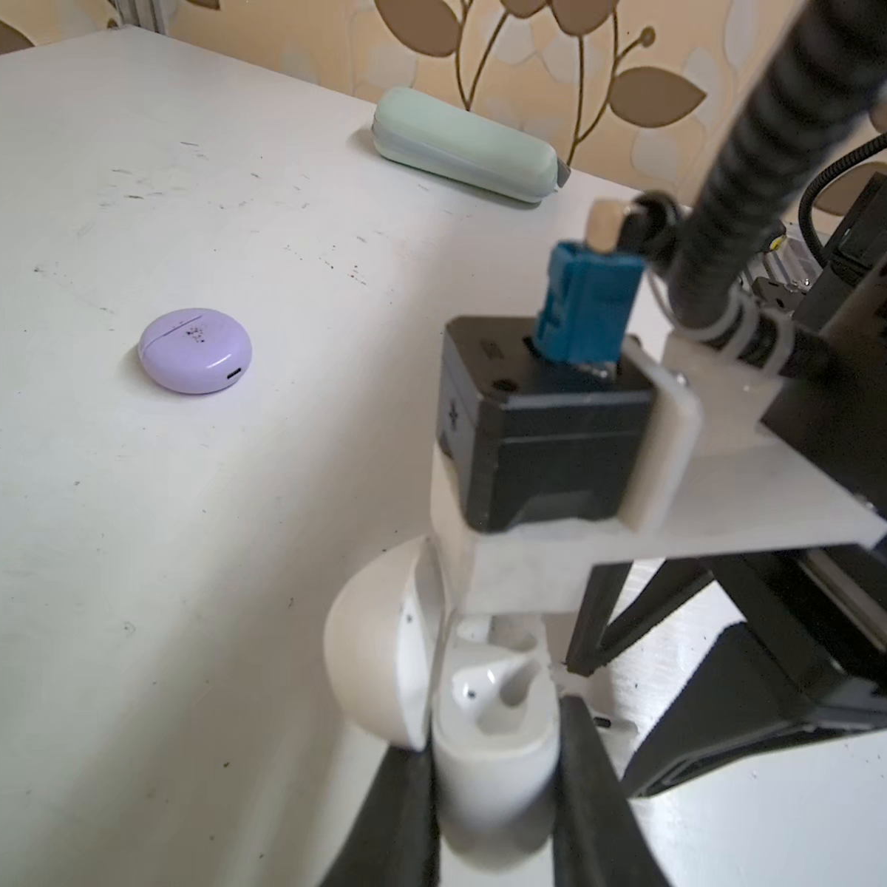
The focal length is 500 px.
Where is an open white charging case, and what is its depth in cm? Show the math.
Position in the image: (375, 652)
Edges: (401, 747), (544, 632)
Size in the image = sqrt((544 - 401)^2 + (747 - 632)^2) = 184 px
Actual size: about 3.1 cm
Distance from the camera = focal length * actual size / size in the image = 500 * 3.1 / 184 = 8.4 cm
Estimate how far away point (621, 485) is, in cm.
8.5
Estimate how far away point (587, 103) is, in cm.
60.6
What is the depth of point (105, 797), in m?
0.148
